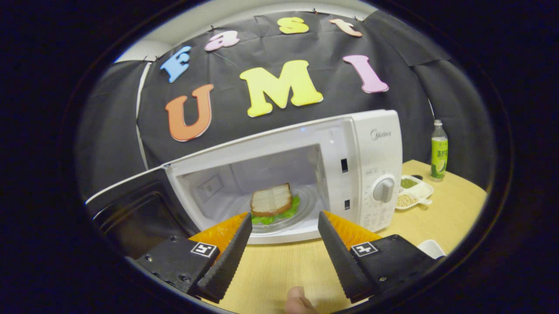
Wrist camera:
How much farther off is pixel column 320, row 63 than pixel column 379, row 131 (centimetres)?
35.9 centimetres farther.
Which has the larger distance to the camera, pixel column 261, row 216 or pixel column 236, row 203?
Pixel column 236, row 203, I'd say.
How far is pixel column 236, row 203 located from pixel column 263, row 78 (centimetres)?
Straight line: 61.5 centimetres.
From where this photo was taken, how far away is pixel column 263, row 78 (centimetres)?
Estimated at 55.4 centimetres.
